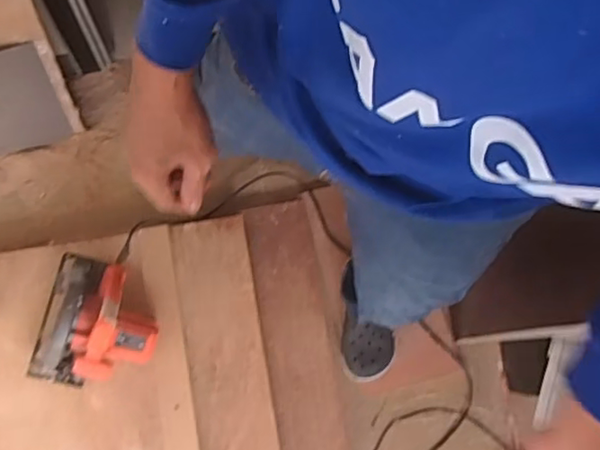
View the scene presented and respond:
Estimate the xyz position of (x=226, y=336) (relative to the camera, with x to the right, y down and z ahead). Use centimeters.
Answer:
(-17.0, 25.3, 134.6)

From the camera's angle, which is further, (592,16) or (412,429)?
(412,429)

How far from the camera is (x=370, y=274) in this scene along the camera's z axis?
85.5 cm

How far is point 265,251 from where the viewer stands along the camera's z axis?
4.695 feet

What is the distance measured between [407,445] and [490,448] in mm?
184

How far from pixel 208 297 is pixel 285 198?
33.4 centimetres

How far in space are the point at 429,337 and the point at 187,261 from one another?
596 mm

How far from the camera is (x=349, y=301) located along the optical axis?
1.321 metres

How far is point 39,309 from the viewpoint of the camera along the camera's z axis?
1.298 m

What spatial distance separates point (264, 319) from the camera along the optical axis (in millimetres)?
1384

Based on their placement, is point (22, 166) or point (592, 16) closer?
point (592, 16)

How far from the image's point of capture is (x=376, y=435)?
1.395m

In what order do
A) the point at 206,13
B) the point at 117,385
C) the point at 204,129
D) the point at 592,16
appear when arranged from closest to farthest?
the point at 592,16, the point at 206,13, the point at 204,129, the point at 117,385

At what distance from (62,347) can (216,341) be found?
34.5 cm

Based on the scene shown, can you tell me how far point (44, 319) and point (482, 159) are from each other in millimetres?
1177

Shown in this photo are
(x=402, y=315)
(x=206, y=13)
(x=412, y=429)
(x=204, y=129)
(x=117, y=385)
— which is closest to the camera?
(x=206, y=13)

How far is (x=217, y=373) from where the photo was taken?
1321 mm

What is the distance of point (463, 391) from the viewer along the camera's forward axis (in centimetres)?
143.1

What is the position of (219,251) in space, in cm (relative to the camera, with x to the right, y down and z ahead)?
(-19.0, 6.2, 138.7)

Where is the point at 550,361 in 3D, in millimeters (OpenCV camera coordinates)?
(442, 244, 1132)

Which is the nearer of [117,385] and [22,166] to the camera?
[117,385]

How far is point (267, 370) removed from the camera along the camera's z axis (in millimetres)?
1354

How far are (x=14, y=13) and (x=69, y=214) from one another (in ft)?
1.704
